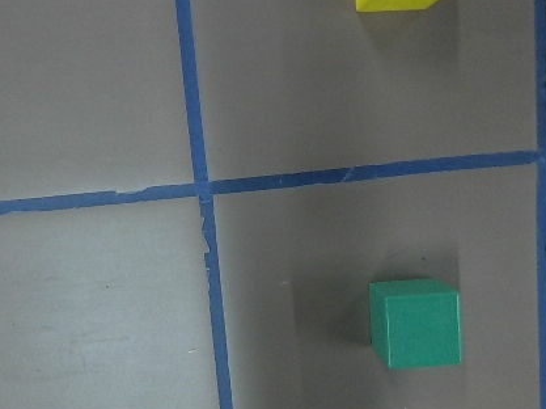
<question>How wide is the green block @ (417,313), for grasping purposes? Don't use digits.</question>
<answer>Six centimetres.</answer>
